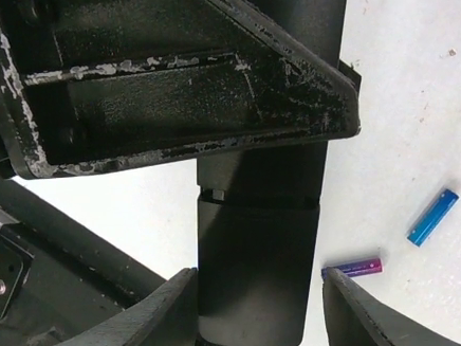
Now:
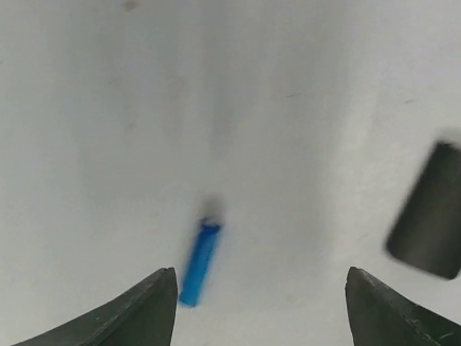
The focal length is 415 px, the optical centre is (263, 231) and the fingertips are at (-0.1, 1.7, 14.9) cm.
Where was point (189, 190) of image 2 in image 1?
[442, 168]
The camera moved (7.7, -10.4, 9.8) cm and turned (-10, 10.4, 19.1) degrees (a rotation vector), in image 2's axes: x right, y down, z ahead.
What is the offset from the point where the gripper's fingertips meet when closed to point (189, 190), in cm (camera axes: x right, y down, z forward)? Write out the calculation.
Match in image 1: (442, 168)
Lens distortion: small
Corrected for the turn = (442, 168) rotated by (10, -10.4, -19.1) degrees = (325, 54)
Parallax in x = 325 - 189 = 136 px
Pixels from centre = 325 - 263 = 62 px
Depth = (focal length * move right - pixels from centre * move ahead) / parallax = (415 * 7.7 - 62 * 9.8) / 136 = (3195.5 - 607.6) / 136 = 2587.9 / 136 = 19.0 cm
Right of the camera = (x - centre x) * depth / focal length = (189 - 263) * 19.0 / 415 = -3.4 cm
Down from the camera = (y - centre y) * depth / focal length = (190 - 231) * 19.0 / 415 = -1.9 cm
From the fingertips = (right, down, depth) - fingertips = (-3.4, -1.9, 19.0) - (-0.1, 1.7, 14.9) = (-3.3, -3.6, 4.1) cm
Between the fingers? no
